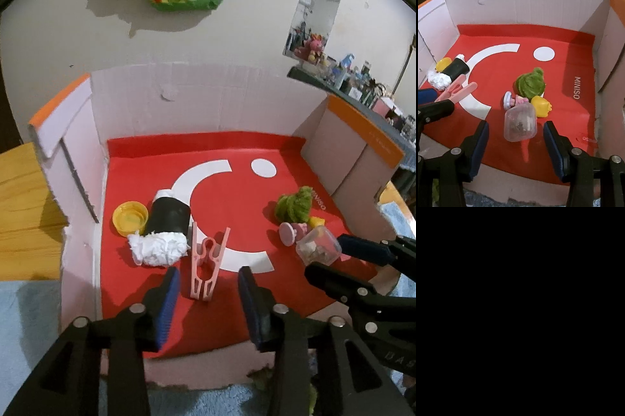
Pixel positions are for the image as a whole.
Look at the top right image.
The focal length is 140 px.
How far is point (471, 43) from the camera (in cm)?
24.3
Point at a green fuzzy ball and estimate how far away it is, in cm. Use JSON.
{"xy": [530, 84], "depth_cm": 14.0}
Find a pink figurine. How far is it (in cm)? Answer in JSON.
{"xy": [513, 100], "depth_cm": 14.6}
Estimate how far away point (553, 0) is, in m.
0.162
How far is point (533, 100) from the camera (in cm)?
13.8
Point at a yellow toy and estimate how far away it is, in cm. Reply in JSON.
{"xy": [541, 106], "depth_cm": 13.3}
